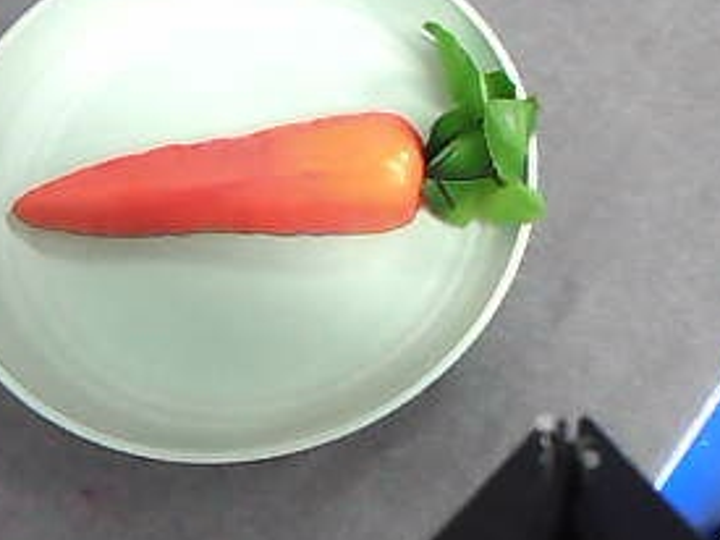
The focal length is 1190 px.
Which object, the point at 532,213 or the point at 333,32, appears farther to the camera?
the point at 333,32

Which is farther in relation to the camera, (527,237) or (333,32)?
(333,32)

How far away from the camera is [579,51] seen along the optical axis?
0.445 m

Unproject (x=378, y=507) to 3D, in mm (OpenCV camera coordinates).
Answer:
(6, 77, 396)

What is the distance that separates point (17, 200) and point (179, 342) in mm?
76

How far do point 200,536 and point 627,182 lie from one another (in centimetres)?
18.9

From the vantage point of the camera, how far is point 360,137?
0.406 meters

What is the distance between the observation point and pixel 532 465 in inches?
4.59

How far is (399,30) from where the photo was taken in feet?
1.465

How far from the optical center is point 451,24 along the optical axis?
434 mm

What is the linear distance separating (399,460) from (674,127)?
0.158m

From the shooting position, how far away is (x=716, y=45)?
43.9 centimetres

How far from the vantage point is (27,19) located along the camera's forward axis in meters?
0.439

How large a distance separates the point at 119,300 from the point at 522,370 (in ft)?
0.454

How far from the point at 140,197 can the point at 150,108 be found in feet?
0.159

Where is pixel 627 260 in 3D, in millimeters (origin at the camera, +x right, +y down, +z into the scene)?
(94, -3, 414)

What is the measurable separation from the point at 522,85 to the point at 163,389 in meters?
0.167

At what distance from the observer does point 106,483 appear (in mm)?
411

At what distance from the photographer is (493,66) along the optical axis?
427mm

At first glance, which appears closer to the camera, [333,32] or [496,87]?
[496,87]

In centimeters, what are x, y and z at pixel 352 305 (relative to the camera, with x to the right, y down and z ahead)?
(-0.2, 1.2, 41.4)
